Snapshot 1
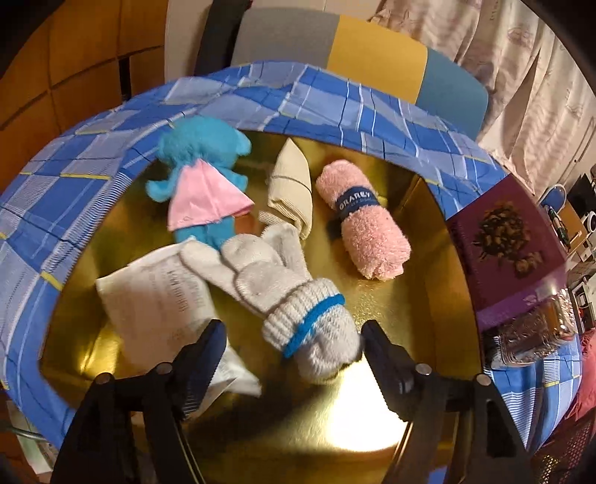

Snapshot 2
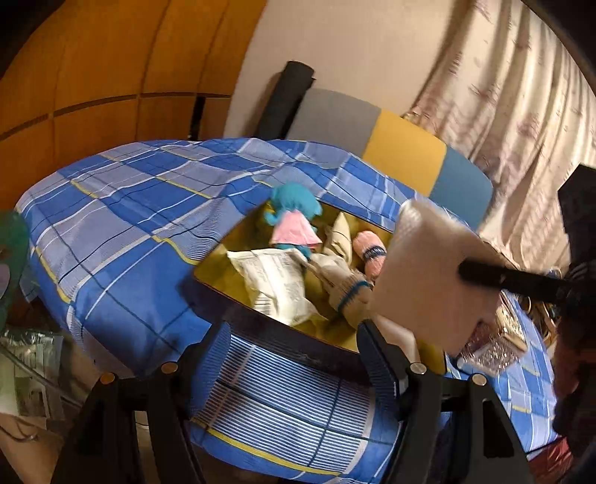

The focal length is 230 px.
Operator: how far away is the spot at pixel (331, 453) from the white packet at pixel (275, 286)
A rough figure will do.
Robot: approx. 7 inches
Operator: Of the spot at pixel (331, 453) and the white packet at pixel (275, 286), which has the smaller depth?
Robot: the spot at pixel (331, 453)
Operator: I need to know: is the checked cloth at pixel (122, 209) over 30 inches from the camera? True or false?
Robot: false
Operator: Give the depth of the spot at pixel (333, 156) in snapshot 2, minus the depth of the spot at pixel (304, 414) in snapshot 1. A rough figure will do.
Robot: 26 inches
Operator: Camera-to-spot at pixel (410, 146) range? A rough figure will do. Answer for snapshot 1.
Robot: approx. 19 inches
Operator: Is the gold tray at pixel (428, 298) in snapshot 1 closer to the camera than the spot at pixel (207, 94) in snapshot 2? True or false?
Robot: true
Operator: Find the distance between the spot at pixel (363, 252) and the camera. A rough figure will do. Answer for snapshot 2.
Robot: approx. 14 inches
